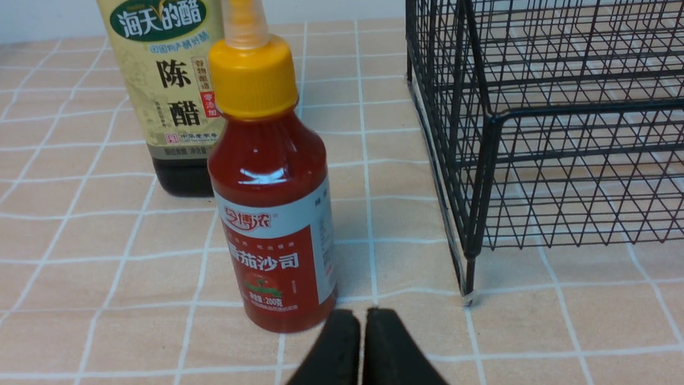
Estimate how far from the lens the surface at x=603, y=221 is. Reply in plain English.
That's 32.7 centimetres.
Of the two, the cream-labelled bottle seen at x=162, y=74 and the sauce bottle seen at x=273, y=216, which one is farther back? Reply in plain English.
The cream-labelled bottle, by depth.
What's the camera's distance to the surface at x=489, y=227? Reply in plain English.
Roughly 32.5 centimetres.
What's the camera's distance to the surface at x=178, y=280? Reply in plain English.
The depth is 31.3 centimetres.
Is the surface at x=393, y=127 nearer the camera than the surface at x=216, y=112, or is it the reverse? Reply in plain English.
Going with the surface at x=216, y=112.
Report the depth value at the surface at x=258, y=353. Reply in plain English.
I'd say 27.4 centimetres.
Along the viewing direction, how far away is the surface at x=305, y=96? Reply in plain English.
Roughly 46.3 centimetres.
